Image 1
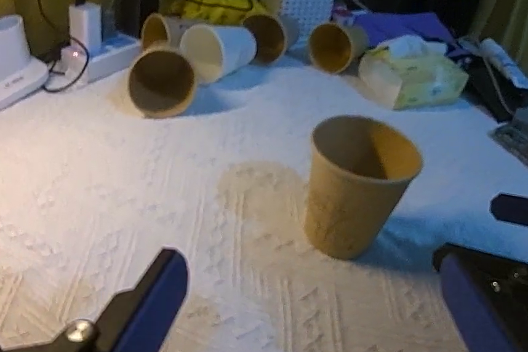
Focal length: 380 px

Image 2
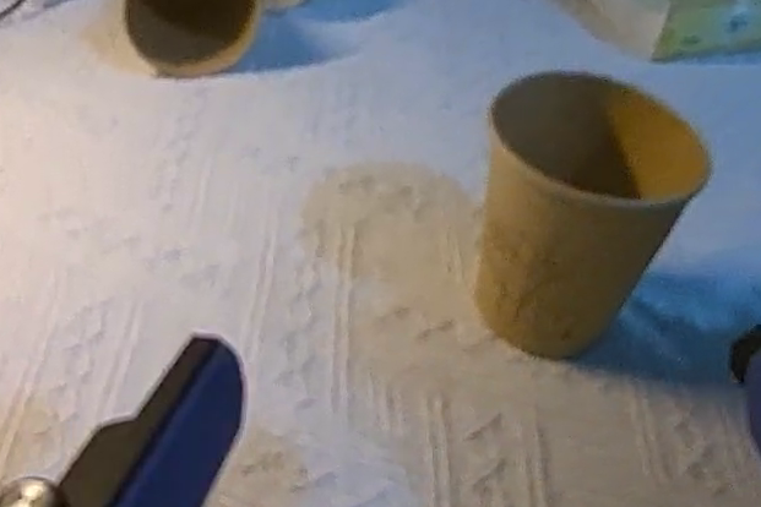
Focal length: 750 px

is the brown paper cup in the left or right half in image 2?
right
